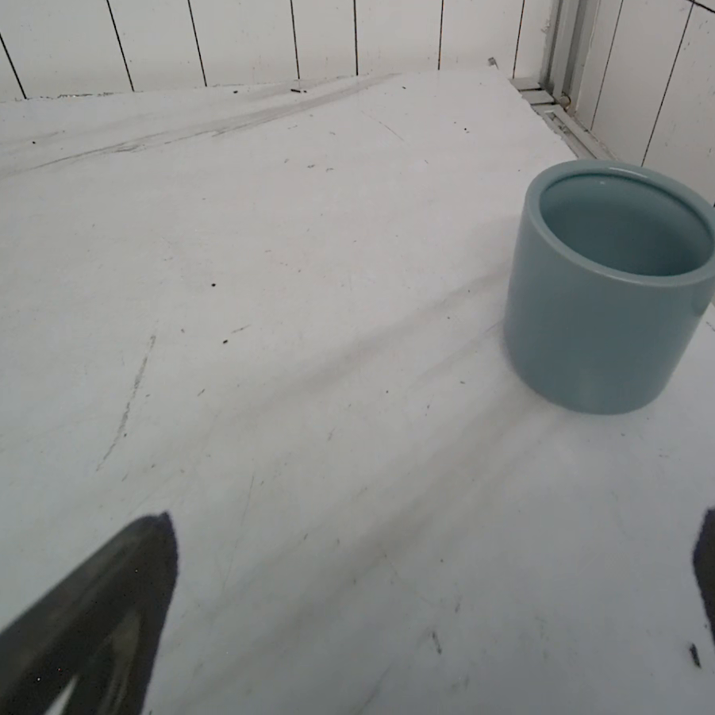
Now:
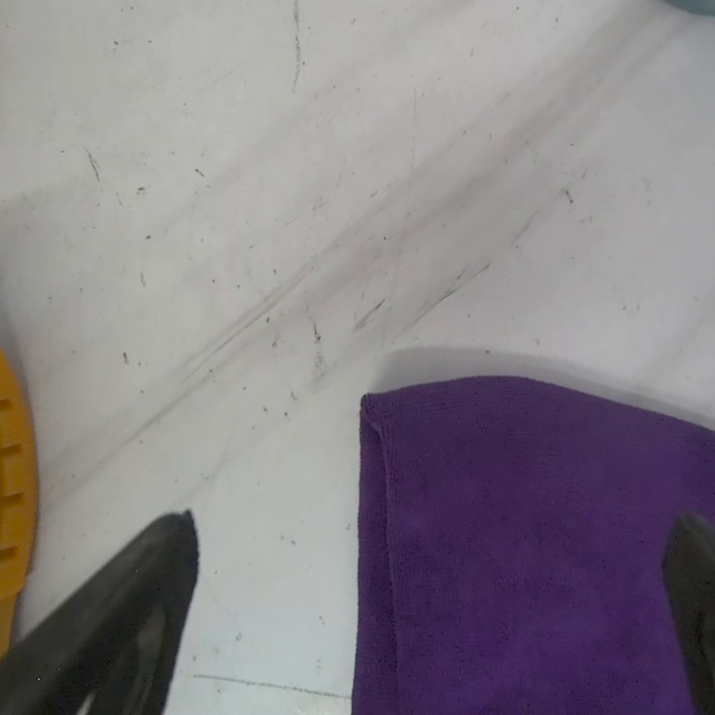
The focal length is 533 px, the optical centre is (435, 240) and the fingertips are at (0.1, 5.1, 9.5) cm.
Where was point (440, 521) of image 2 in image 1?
out of view
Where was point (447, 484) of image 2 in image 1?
out of view
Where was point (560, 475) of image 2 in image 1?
out of view
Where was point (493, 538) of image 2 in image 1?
out of view
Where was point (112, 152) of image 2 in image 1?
out of view
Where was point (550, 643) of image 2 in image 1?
out of view
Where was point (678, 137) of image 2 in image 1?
[571, 555]
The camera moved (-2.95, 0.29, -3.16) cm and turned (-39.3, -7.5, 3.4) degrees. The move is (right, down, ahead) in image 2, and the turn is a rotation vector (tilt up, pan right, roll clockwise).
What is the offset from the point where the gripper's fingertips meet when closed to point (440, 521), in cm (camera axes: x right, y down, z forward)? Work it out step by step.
Match in image 1: out of view, so can't triangulate
Depth: about 19.4 cm
Right of the camera: about 0.2 cm
Down from the camera: about 9.5 cm
From the fingertips = (right, down, depth) - fingertips = (0.2, 9.5, 19.4) - (0.1, 5.1, 9.5) = (0.1, 4.4, 9.9) cm
If I closed now, would that point be between the fingertips? no
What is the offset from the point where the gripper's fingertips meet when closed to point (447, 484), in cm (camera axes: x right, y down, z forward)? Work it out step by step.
Match in image 1: out of view, so can't triangulate
Depth: about 19.6 cm
Right of the camera: about 0.4 cm
Down from the camera: about 8.4 cm
From the fingertips = (right, down, depth) - fingertips = (0.4, 8.4, 19.6) - (0.1, 5.1, 9.5) = (0.3, 3.3, 10.1) cm
If I closed now, would that point be between the fingertips? no
